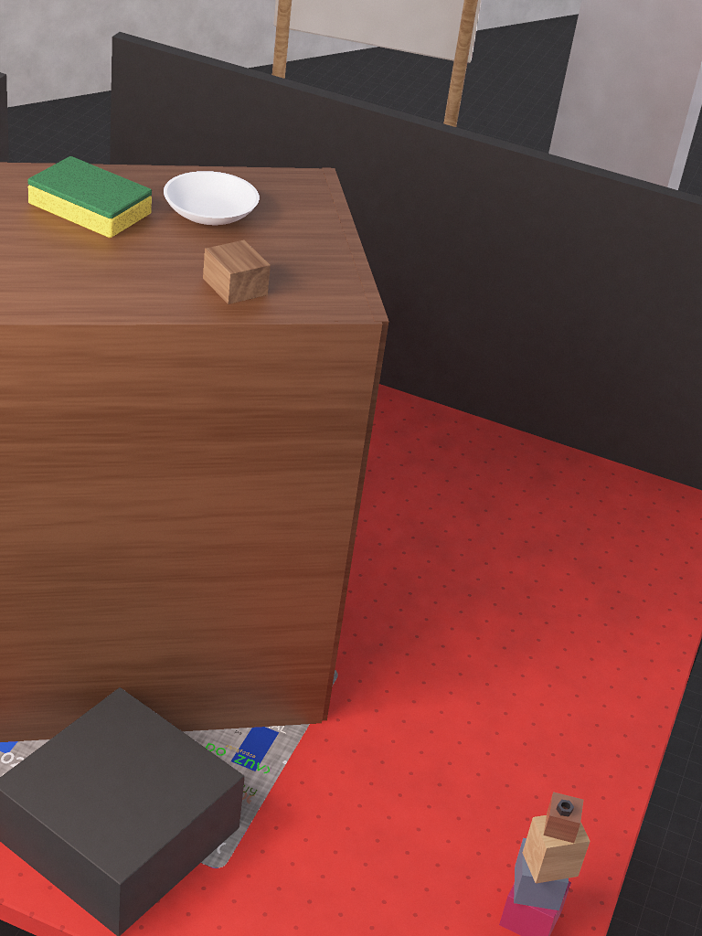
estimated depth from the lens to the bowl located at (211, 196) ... 4.7 feet
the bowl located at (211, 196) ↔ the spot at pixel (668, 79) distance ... 8.4 feet
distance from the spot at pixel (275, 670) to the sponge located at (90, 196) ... 1.7 feet
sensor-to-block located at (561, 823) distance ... 4.4 feet
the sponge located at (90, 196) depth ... 4.4 feet
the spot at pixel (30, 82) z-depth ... 13.6 feet
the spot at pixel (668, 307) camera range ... 6.1 feet
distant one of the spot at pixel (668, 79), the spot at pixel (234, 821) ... The spot at pixel (668, 79)
